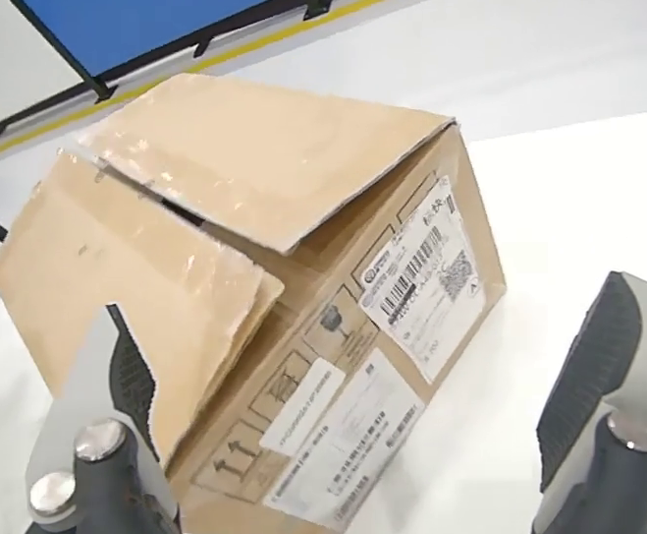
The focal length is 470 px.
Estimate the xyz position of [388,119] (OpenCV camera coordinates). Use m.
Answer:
(0.033, -0.075, 0.249)

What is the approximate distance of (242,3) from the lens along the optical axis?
2.382 m

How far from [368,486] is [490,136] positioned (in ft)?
3.947

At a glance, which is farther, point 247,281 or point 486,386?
point 486,386

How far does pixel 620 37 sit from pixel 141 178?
5.030 feet

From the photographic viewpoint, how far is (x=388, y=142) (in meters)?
0.236

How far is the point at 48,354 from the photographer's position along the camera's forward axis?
0.303 m

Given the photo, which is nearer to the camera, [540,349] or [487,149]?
[540,349]

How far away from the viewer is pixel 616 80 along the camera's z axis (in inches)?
48.05

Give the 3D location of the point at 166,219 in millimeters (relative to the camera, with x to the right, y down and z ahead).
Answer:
(-91, -24, 285)

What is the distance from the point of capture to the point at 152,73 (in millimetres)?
2662

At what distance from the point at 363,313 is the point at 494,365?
0.134 m

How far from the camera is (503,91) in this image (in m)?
1.390

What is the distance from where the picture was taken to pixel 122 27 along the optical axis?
2599mm

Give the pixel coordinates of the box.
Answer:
[202,211]

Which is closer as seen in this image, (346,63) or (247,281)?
(247,281)

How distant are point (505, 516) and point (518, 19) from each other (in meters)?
1.708

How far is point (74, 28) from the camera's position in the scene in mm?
2642
